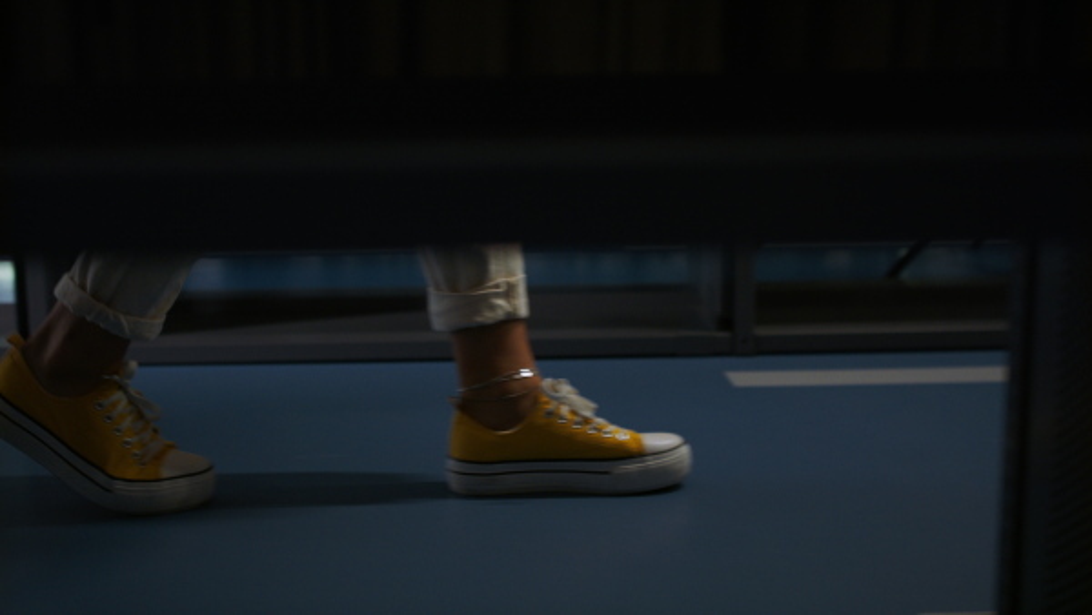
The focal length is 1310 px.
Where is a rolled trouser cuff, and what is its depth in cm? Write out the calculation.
Location: (106, 313)
Edges: (53, 290), (157, 335)
Size in pixels = √((157 − 53)² + (335 − 290)²) = 113 px
Physical size ≈ 12.1 cm
Distance = focal length × physical size ÷ size in pixels = 1310 × 12.1 ÷ 113 = 140.3 cm
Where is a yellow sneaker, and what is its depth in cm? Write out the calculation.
Location: (563, 452)
Edges: (450, 450), (688, 453)
Size in pixels = √((688 − 450)² + (453 − 450)²) = 238 px
Physical size ≈ 27.4 cm
Distance = focal length × physical size ÷ size in pixels = 1310 × 27.4 ÷ 238 = 150.8 cm
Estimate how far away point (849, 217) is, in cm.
76.9
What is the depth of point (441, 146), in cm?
77.2
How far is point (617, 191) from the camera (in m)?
0.763
